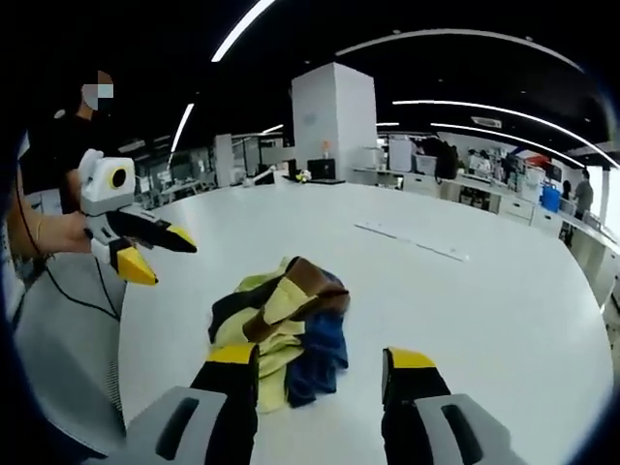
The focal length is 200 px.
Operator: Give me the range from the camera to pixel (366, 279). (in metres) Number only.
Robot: 0.31
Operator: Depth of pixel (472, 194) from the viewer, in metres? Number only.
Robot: 3.55
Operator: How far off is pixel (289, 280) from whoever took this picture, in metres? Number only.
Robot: 0.14
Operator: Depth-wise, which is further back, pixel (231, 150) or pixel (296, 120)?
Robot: pixel (231, 150)
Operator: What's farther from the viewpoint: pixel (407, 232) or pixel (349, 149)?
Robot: pixel (349, 149)
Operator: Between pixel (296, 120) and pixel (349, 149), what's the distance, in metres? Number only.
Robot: 1.19
